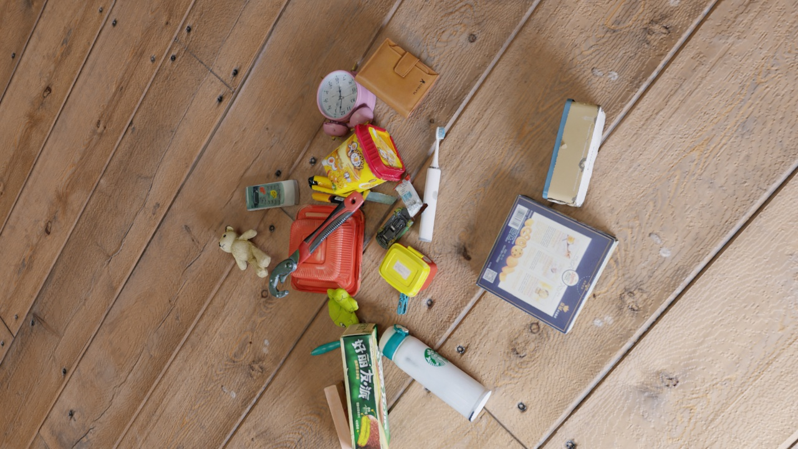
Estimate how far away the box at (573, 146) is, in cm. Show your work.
Opposite edges: (588, 103), (562, 204)
True span across the view: about 17.2 cm
Apparent span = sqrt((588 - 562)^2 + (204 - 103)^2) = 104 px
Focal length: about 570 px
Distance = focal length * true span / apparent span = 570 * 17.2 / 104 = 94.3 cm
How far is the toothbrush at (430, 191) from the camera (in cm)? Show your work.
Opposite edges: (440, 126), (424, 241)
True span across the view: about 22.3 cm
Apparent span = sqrt((440 - 424)^2 + (241 - 126)^2) = 116 px
Distance = focal length * true span / apparent span = 570 * 22.3 / 116 = 109.6 cm
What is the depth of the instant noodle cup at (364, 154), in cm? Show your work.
Opposite edges: (327, 175), (395, 145)
True span across the view: about 14.5 cm
Apparent span = sqrt((395 - 327)^2 + (175 - 145)^2) = 74 px
Distance = focal length * true span / apparent span = 570 * 14.5 / 74 = 111.7 cm
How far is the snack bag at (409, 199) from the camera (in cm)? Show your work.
Opposite edges: (400, 180), (420, 213)
True span across the view: about 7.5 cm
Apparent span = sqrt((420 - 400)^2 + (213 - 180)^2) = 39 px
Distance = focal length * true span / apparent span = 570 * 7.5 / 39 = 109.6 cm
